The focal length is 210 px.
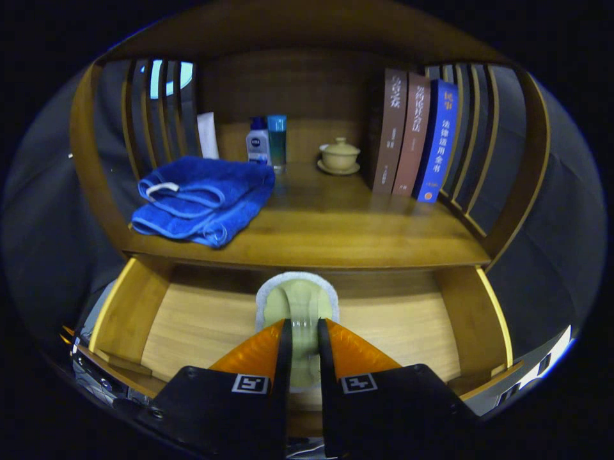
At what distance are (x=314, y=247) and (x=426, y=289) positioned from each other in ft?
0.761

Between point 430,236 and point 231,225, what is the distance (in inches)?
10.21

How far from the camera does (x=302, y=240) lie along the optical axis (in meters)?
0.244

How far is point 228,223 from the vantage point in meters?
0.231

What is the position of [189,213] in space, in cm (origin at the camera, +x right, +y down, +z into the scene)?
(-14.6, -2.6, 23.2)

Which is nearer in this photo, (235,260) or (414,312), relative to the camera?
(235,260)

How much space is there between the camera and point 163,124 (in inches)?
10.33

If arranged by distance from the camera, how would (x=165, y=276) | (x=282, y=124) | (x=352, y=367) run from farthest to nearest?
(x=282, y=124), (x=165, y=276), (x=352, y=367)

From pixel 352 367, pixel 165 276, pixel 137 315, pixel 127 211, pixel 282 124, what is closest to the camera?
pixel 352 367

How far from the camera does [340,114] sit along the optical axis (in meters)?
0.398

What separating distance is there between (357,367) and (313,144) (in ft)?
1.593

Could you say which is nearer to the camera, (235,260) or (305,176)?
(235,260)

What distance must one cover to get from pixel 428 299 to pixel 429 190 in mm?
217

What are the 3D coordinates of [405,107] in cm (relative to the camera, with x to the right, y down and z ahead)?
(15.5, -22.4, 24.8)

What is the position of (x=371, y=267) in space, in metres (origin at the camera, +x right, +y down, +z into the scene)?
(0.067, 0.044, 0.208)

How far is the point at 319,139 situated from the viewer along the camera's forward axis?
44.5 centimetres

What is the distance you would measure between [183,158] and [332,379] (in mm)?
389

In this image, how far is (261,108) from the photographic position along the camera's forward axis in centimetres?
39.2

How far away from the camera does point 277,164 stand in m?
0.415

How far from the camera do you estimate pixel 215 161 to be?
314 mm

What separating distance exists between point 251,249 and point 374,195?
234 mm

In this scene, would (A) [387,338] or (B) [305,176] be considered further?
(B) [305,176]

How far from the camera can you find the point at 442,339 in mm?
230
